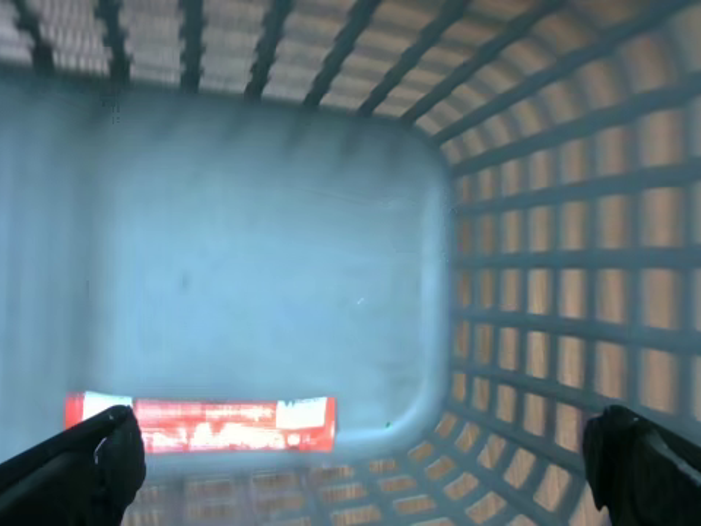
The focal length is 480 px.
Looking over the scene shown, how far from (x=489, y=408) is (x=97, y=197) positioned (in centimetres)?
26.6

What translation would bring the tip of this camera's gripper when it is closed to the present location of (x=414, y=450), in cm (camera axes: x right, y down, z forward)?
(3.9, 9.0, 21.6)

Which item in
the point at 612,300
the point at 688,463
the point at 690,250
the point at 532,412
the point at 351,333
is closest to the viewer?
the point at 688,463

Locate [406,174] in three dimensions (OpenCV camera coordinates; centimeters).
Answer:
(4.0, -6.2, 33.1)

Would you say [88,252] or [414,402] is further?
[414,402]

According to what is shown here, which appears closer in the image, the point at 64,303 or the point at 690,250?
the point at 690,250

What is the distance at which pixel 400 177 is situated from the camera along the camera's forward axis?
0.330 m

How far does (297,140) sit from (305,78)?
0.155ft

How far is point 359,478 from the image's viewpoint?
28.7 centimetres

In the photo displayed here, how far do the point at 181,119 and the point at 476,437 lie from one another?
0.874 ft

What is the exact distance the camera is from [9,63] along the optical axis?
262 millimetres

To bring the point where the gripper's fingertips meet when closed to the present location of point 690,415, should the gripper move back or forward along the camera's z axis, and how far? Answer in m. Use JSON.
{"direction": "forward", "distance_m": 0.089}

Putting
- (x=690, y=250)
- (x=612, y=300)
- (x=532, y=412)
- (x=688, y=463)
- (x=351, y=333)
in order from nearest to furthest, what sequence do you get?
(x=688, y=463), (x=690, y=250), (x=612, y=300), (x=532, y=412), (x=351, y=333)

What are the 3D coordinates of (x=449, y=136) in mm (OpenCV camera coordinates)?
(67, -86, 318)

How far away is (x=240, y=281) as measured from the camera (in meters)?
0.301

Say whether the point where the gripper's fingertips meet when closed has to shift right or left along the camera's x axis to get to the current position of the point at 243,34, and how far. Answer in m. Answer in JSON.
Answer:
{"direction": "left", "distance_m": 0.056}

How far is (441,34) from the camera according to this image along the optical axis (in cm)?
23.6

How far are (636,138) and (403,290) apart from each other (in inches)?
6.71

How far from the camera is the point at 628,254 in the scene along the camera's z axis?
0.214 metres

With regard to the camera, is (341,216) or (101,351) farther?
(341,216)

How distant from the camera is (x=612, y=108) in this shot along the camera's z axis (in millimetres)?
221

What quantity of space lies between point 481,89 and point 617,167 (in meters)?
0.093

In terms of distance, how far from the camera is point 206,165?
0.298 m

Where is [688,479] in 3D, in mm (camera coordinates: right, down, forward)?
(50, 32, 67)

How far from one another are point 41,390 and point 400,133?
26.9 cm

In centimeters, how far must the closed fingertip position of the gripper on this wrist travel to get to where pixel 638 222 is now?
18.0

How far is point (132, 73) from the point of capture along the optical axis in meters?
0.271
